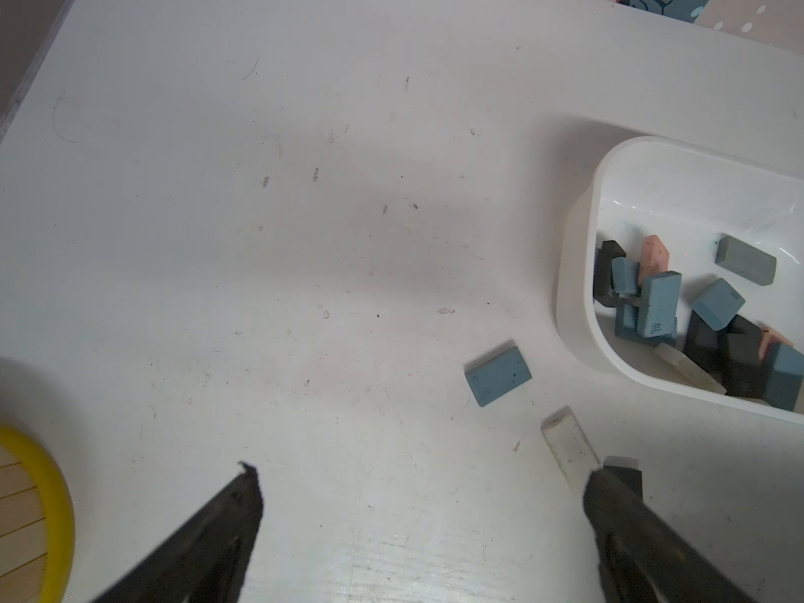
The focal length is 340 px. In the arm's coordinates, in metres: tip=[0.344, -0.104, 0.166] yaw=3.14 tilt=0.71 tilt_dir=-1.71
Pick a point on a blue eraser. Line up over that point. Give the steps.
Blue eraser: at (497, 376)
Spot straight below the gripper: (393, 422)
Gap right in the picture ≈ 0.076 m
Gap up in the picture ≈ 0.030 m
Picture right, in the arm's axes = (cos(yaw), sin(yaw)) = (cos(3.14), sin(3.14)) = (-1.000, 0.002)
Picture up, in the arm's axes = (-sin(yaw), cos(yaw)) = (-0.002, -1.000)
Move = gap right · picture right + gap up · picture up = 0.076 · (-1.000, 0.002) + 0.030 · (-0.002, -1.000) = (-0.076, -0.030) m
Goal = tip + move = (0.344, -0.104) + (-0.076, -0.030) = (0.268, -0.134) m
Distance to move = √((-0.076)² + (-0.030)²) = 0.082 m
Already lined up (within 0.02 m)? 0.082 ≥ 0.02, so no
